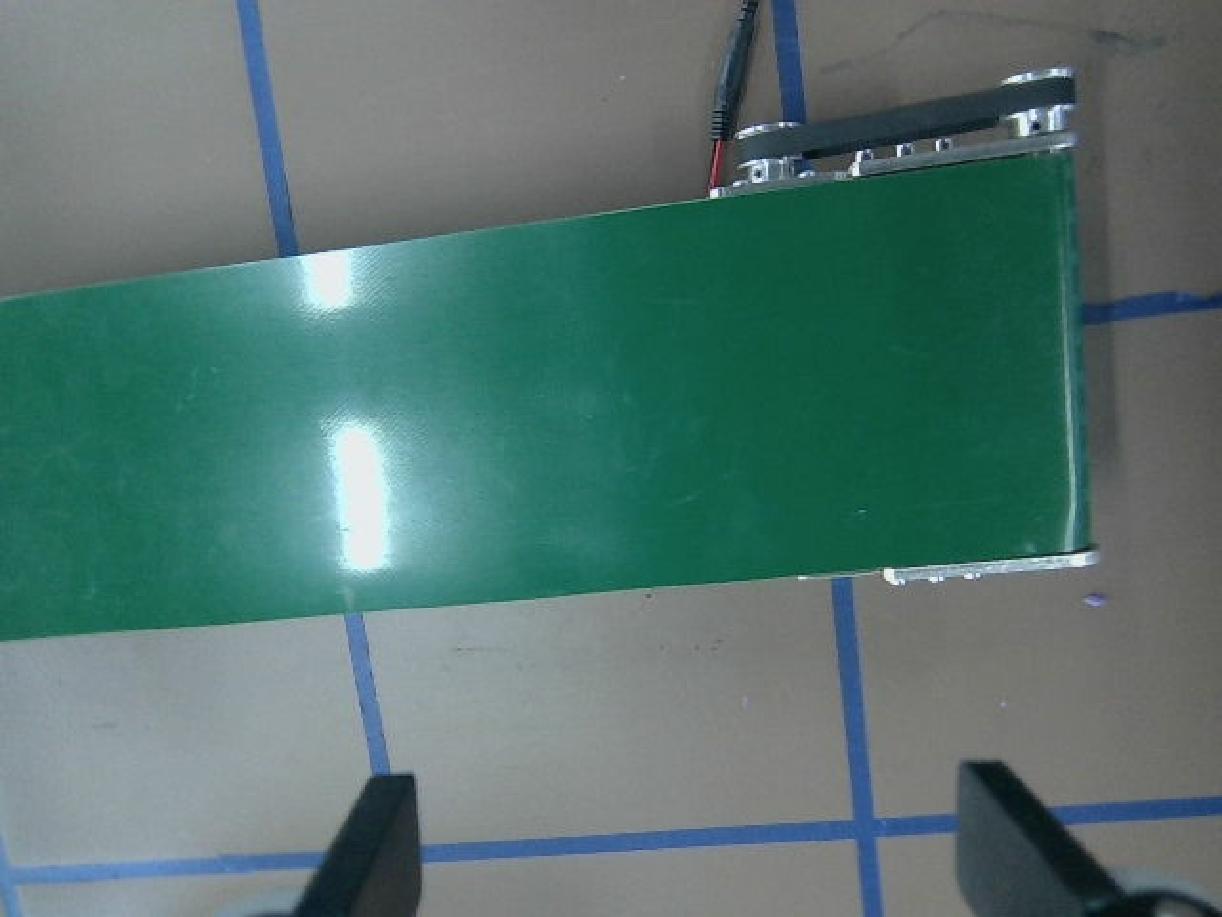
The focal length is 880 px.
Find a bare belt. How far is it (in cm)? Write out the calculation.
Position in the image: (573, 419)
Edges: (523, 226), (552, 595)
Span in pixels = sqrt((552 - 523)^2 + (595 - 226)^2) = 370 px
Physical span ≈ 14.6 cm
Depth = focal length * physical span / span in pixels = 880 * 14.6 / 370 = 34.7 cm
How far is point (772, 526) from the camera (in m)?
0.345
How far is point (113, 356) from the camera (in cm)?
36.5
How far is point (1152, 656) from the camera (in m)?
0.405
